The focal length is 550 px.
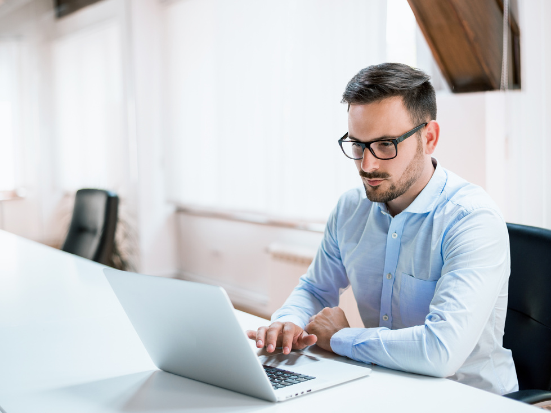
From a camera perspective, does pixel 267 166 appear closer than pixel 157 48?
Yes

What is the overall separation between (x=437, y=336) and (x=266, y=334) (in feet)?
1.25

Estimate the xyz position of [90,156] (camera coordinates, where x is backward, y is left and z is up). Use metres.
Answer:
(-5.49, 1.85, 0.50)

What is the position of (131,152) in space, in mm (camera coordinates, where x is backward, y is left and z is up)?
(-5098, 1337, 499)

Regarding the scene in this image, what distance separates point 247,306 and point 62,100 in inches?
111

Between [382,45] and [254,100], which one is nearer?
[382,45]

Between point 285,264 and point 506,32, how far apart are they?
1893 mm

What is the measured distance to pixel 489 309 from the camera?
124cm

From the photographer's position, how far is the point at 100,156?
545 centimetres

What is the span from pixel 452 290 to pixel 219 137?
3361 millimetres

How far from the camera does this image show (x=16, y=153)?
16.7ft

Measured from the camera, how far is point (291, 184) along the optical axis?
3724 millimetres

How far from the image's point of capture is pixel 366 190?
149 cm

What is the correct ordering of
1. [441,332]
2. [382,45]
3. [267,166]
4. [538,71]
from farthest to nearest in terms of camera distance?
[267,166], [382,45], [538,71], [441,332]

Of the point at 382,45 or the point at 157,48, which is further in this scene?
the point at 157,48

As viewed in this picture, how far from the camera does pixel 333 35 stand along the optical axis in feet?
10.6

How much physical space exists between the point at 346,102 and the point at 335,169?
1.85 m

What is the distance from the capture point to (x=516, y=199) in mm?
2423

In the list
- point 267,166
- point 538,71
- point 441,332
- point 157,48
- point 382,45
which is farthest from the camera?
point 157,48

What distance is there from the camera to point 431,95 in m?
1.49

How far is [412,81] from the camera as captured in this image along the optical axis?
143 centimetres

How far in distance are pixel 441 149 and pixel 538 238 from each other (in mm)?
1364

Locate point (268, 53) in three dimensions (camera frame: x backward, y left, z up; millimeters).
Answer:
(-3830, 51, 1066)
